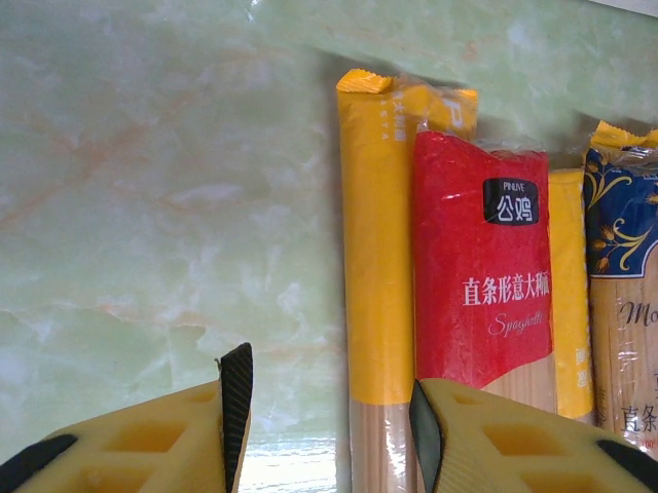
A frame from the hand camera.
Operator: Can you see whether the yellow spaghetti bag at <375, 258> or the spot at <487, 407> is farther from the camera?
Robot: yellow spaghetti bag at <375, 258>
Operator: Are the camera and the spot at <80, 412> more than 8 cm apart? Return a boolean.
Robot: True
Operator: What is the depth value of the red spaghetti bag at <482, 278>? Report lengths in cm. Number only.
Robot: 17
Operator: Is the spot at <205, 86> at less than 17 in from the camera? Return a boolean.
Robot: True
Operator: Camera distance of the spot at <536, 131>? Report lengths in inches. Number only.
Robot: 10
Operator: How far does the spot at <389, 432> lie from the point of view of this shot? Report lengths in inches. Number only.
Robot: 7
